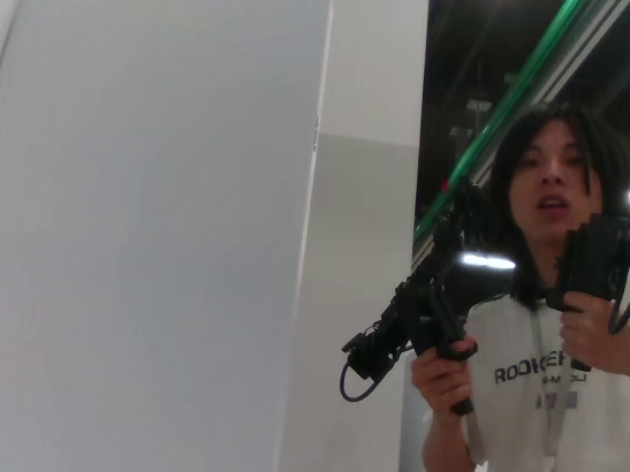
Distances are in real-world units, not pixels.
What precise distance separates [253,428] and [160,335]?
0.138 m

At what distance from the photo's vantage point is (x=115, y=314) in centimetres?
74.4

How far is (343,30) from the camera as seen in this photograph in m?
1.890

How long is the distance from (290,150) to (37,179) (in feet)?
0.946

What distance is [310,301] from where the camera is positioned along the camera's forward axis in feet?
6.052

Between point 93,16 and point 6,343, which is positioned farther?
point 93,16

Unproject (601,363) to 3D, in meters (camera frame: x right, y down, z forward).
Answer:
(0.340, 0.151, 0.850)

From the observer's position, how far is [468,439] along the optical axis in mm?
1127

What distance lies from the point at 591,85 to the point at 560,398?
10.998 ft

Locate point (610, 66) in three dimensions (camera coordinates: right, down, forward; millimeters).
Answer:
(1605, -924, 3874)

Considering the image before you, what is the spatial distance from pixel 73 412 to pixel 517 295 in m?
0.720

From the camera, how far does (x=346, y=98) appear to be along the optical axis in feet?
6.088

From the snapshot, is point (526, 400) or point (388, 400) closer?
point (526, 400)

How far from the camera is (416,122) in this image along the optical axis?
1843 mm

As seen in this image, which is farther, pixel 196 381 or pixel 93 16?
pixel 93 16

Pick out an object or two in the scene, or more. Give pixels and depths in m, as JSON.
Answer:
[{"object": "person", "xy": [551, 330], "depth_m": 1.070}]

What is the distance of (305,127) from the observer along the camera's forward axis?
834 millimetres

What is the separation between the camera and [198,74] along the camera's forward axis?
84.9cm
